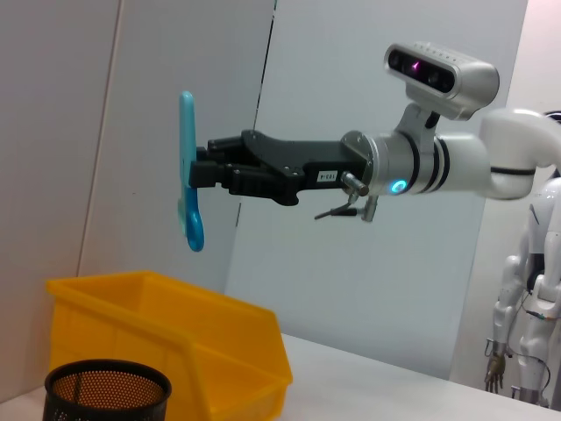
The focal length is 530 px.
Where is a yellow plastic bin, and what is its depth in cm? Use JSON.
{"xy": [215, 344], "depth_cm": 58.5}
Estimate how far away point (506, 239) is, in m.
2.466
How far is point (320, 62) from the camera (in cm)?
91.4
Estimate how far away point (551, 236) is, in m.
1.757
